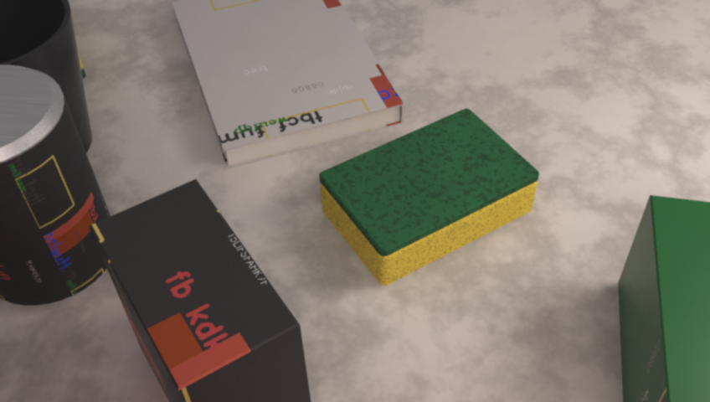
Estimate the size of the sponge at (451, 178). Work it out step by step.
True span: about 11.0 cm
Edge pixels: (341, 235), (512, 147)
Span in the image = sqrt((512 - 341)^2 + (235 - 147)^2) = 192 px
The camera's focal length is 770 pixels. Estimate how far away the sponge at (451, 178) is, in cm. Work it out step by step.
Distance = focal length * true span / span in the image = 770 * 11.0 / 192 = 44.1 cm
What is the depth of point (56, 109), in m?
0.361
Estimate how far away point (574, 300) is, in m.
0.410
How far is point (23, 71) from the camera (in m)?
0.378
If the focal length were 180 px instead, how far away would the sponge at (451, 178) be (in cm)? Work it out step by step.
Distance = focal length * true span / span in the image = 180 * 11.0 / 192 = 10.3 cm
